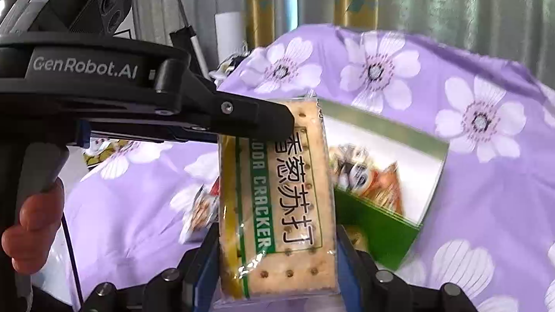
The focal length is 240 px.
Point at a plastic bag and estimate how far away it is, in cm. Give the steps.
Location: (277, 207)
Edges: (220, 201), (333, 197)
Apparent span = √((333 − 220)² + (201 − 197)²) = 113 px
Real span ≈ 5.2 cm
Depth = focal length × real span ÷ apparent span = 240 × 5.2 ÷ 113 = 11.0 cm
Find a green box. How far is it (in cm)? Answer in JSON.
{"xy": [420, 154], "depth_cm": 32.4}
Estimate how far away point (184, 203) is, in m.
0.305
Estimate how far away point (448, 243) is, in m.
0.223
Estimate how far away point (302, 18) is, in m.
0.979
